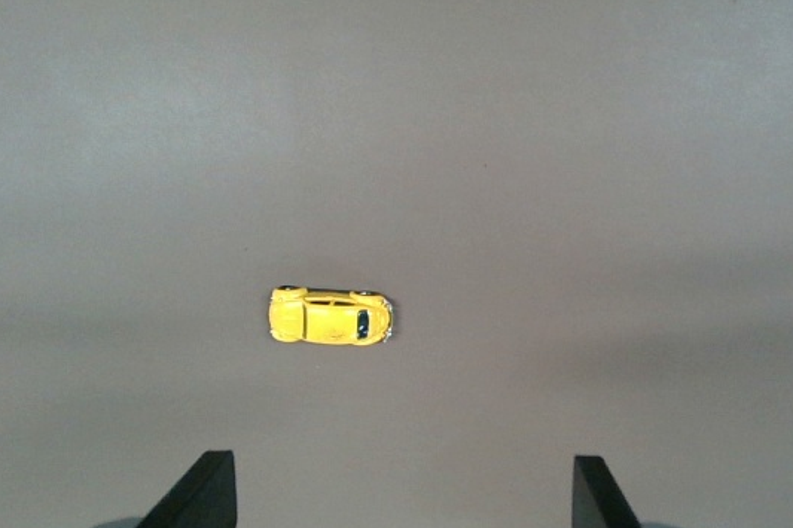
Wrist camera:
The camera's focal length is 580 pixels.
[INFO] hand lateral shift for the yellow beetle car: Left 11cm
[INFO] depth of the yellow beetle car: 49cm
